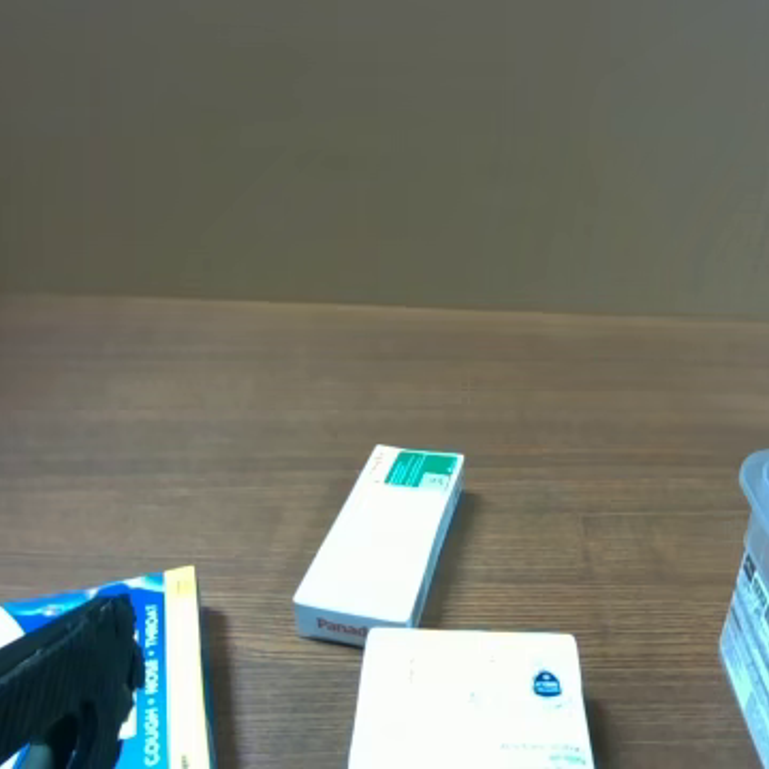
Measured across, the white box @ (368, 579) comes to 5.3 cm.
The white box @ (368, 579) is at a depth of 30.0 cm.
